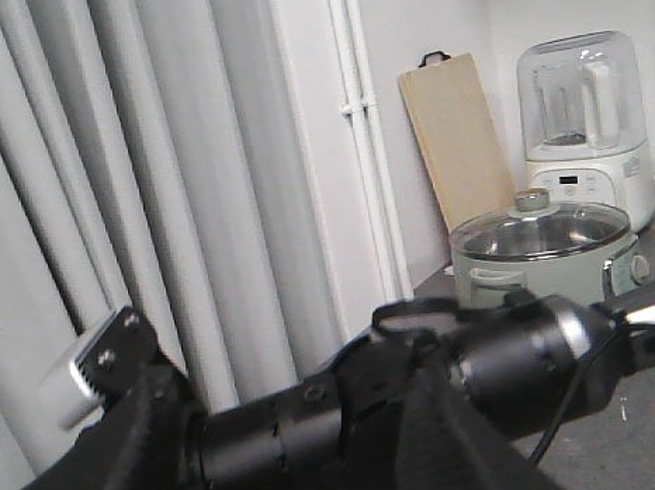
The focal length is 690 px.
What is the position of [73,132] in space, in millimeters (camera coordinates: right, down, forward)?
(-274, -121, 735)

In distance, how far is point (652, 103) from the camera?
1380 millimetres

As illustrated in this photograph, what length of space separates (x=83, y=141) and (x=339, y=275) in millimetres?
469

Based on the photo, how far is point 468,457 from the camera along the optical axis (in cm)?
8.7

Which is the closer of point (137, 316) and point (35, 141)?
point (137, 316)

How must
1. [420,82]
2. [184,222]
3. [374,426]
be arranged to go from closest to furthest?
[374,426]
[184,222]
[420,82]

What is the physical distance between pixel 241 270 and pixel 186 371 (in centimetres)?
14.8

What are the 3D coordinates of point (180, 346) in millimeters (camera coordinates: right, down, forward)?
(-182, 126, 858)

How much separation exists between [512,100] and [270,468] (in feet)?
4.388

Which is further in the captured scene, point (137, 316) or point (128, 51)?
point (128, 51)

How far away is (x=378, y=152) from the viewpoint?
1.124 metres

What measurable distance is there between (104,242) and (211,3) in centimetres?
34.0

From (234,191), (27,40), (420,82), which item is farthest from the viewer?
(420,82)

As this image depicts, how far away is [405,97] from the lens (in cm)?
121.2

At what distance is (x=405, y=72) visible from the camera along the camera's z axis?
1.217 metres

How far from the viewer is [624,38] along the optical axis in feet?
4.097

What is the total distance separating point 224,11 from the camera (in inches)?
34.58

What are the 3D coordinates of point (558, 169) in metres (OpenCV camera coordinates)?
(0.418, -0.138, 1.279)

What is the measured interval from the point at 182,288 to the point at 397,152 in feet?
1.691

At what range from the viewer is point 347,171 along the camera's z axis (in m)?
1.091

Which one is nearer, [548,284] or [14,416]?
[14,416]

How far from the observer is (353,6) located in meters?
1.051

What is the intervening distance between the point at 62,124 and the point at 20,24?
10.2 centimetres
